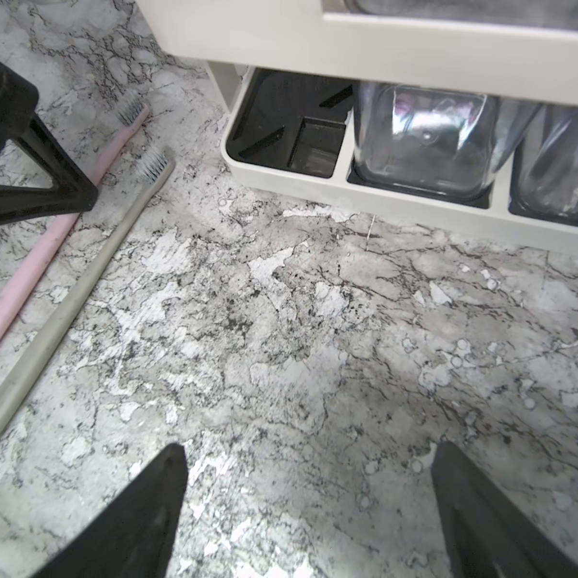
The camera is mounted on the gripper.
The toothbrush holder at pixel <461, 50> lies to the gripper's right.
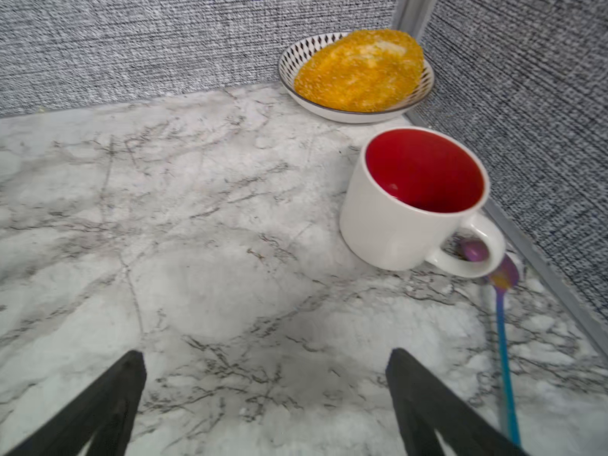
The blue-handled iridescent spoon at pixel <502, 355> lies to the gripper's right.
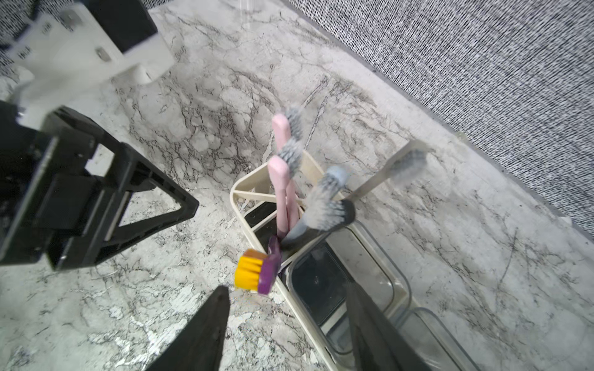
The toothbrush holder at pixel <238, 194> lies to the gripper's left.
